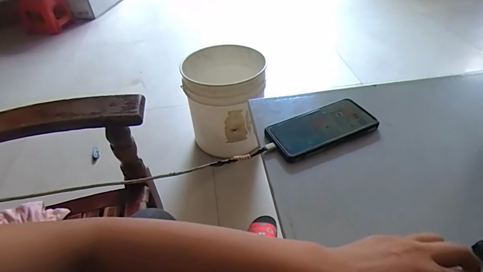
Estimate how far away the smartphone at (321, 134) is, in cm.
50.3
